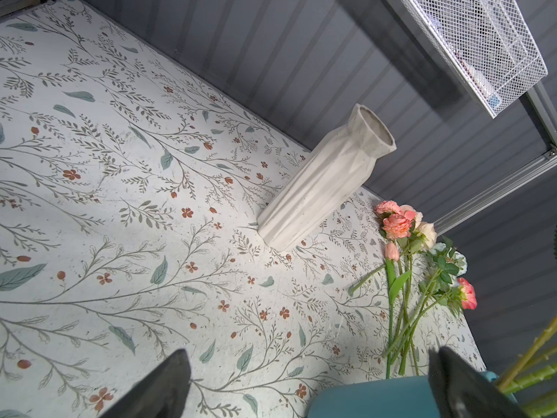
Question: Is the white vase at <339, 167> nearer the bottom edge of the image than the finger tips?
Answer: No

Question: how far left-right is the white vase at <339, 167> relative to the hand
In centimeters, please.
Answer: Right by 3.9cm

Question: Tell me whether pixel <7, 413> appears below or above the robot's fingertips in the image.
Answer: Below

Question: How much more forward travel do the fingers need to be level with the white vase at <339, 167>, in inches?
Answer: 9.5in

